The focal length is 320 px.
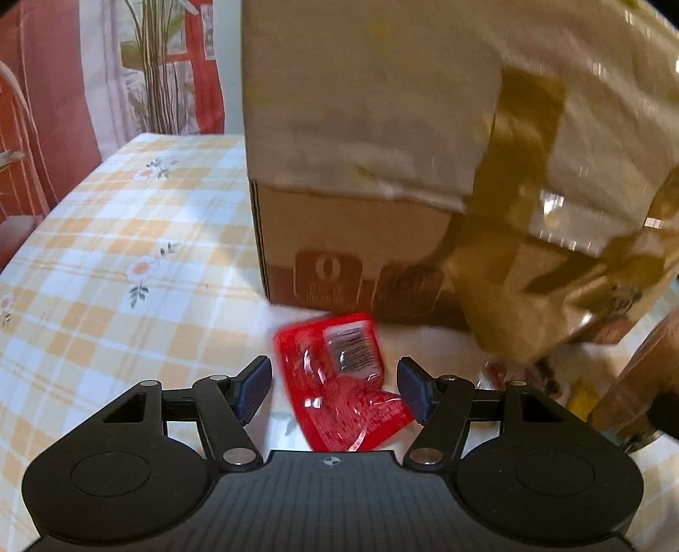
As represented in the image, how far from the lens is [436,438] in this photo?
0.07m

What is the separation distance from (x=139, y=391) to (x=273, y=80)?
0.12 m

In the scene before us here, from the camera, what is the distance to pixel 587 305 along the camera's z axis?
12.6 cm

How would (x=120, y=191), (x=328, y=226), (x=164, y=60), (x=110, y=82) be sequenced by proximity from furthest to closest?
1. (x=164, y=60)
2. (x=110, y=82)
3. (x=120, y=191)
4. (x=328, y=226)

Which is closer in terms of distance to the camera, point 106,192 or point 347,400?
point 347,400

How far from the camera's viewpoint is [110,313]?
0.604ft

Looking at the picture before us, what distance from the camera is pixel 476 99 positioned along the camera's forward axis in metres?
0.09

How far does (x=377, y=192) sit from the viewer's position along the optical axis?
12.8cm

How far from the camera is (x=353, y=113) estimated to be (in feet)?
0.34

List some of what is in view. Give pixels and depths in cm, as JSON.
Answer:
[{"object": "checked tablecloth", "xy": [127, 221], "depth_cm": 25.3}, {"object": "red snack packet", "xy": [340, 382], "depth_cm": 15.6}]

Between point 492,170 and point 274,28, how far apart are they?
0.322 ft

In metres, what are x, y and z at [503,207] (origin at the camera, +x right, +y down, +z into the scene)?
(0.073, -0.034, 0.117)

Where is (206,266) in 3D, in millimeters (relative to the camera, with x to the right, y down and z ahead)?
(-92, -15, 220)

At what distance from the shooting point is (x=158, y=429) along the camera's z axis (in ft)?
0.21

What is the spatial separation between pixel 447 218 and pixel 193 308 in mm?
161

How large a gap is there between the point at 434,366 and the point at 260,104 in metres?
0.16

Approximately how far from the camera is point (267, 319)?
0.19 m

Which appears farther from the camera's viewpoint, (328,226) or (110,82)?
(110,82)
